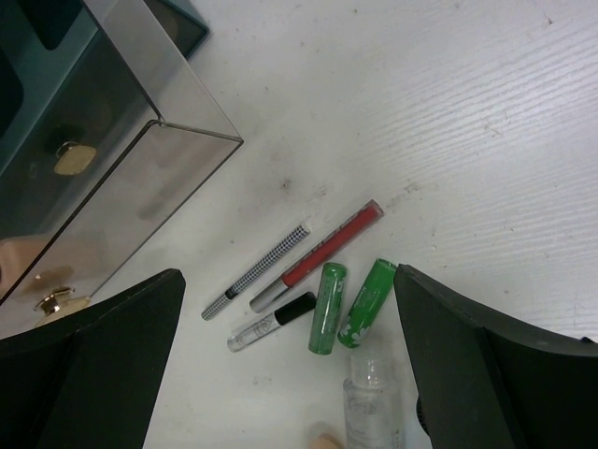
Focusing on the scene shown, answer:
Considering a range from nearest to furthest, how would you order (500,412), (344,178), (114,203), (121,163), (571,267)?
(500,412) → (121,163) → (114,203) → (571,267) → (344,178)

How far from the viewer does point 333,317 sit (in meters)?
0.276

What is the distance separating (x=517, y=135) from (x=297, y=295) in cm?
19.1

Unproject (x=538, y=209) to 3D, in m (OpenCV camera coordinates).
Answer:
(0.148, -0.011, 0.227)

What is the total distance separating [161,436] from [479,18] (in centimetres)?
45.2

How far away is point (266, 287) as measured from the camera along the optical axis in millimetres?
304

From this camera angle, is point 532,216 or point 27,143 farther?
point 27,143

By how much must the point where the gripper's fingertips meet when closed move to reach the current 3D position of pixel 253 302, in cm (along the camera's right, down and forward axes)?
(-3.4, 4.3, 15.6)

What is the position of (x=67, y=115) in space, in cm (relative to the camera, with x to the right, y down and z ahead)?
(-19.1, -9.1, 29.9)

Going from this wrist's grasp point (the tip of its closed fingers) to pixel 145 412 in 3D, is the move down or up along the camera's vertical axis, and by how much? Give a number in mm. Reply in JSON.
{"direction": "down", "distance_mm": 38}

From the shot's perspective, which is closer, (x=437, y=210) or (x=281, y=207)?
(x=437, y=210)

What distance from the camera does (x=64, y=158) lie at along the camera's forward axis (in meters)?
0.322

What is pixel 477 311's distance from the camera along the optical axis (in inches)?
3.70

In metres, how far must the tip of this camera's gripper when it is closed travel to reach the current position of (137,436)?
0.073

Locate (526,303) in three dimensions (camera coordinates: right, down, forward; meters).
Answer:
(0.144, 0.049, 0.233)

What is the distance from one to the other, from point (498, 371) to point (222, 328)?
11.37 inches

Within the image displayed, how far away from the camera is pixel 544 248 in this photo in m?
0.227

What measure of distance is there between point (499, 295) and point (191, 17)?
30.7 cm

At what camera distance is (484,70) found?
23.5 cm

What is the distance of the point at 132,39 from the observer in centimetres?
18.3

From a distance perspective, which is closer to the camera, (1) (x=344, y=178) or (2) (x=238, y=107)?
(1) (x=344, y=178)

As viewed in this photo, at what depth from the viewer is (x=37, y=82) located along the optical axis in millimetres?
281

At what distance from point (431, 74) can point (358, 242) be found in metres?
0.127

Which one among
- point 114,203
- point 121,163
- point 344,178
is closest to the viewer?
point 121,163

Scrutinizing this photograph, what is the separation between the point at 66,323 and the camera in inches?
3.55

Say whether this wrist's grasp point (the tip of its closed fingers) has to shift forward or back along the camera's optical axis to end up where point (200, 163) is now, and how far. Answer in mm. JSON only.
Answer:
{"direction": "forward", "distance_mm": 58}

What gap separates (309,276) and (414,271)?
0.539ft
